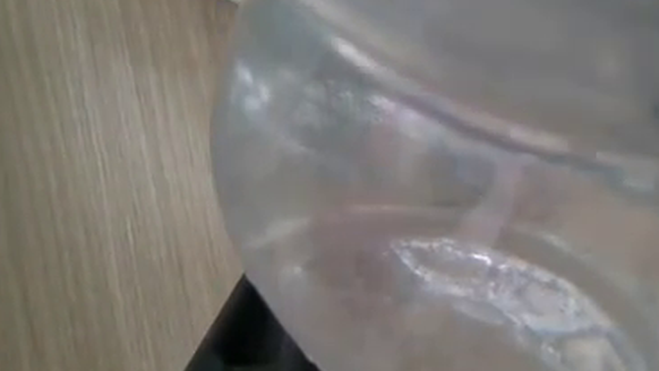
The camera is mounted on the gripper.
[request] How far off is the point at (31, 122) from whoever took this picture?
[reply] 0.345 meters
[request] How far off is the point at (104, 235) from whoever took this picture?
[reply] 0.338 meters
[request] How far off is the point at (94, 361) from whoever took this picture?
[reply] 0.311 meters
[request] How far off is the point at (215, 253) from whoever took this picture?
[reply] 0.361 meters
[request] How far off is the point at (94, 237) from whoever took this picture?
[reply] 0.335 meters
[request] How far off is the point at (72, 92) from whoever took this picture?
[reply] 0.362 meters
